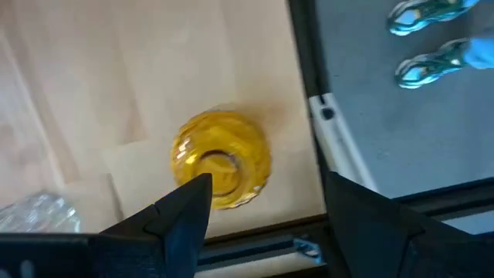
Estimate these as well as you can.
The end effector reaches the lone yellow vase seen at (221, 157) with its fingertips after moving 2.4 centimeters to the left, 0.1 centimeters up and 2.6 centimeters forward.
